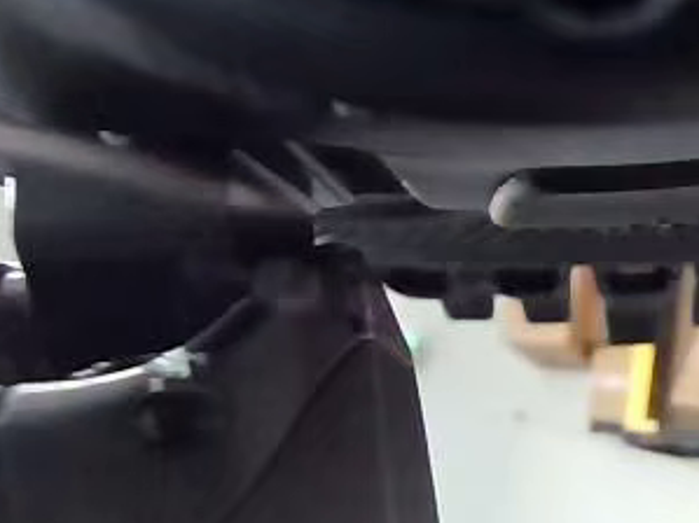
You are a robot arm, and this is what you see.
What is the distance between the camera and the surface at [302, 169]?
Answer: About 2.8 inches
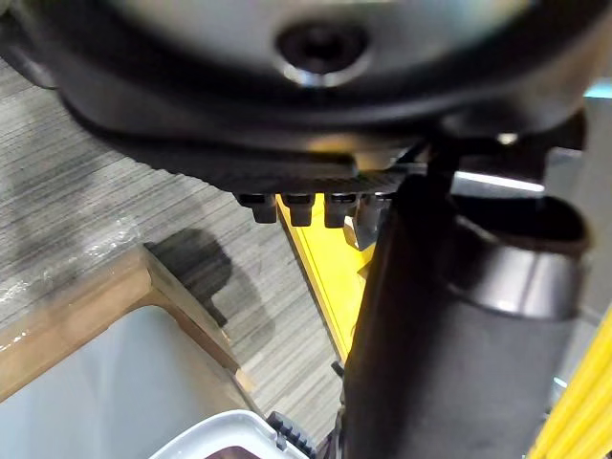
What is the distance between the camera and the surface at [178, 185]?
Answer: About 23.7 inches
